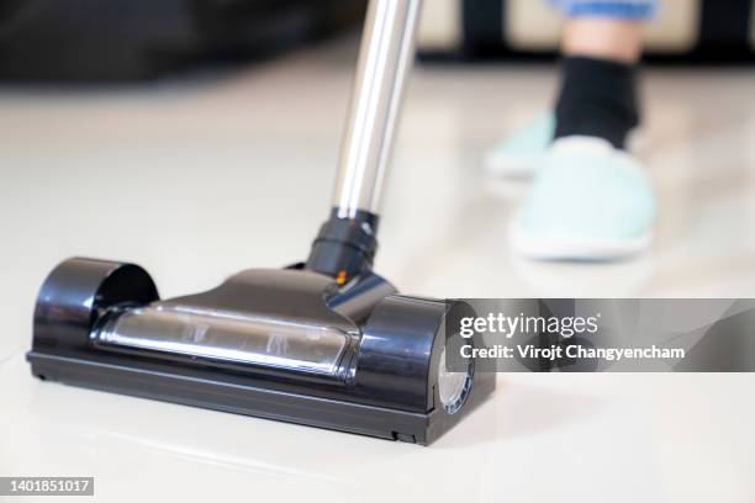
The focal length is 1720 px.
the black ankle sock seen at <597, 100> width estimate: 79mm
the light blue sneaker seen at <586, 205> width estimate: 89mm
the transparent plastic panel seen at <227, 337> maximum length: 134mm
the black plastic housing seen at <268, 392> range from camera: 923mm
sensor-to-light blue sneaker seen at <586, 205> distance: 1183mm
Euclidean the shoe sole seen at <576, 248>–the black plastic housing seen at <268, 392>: 326mm
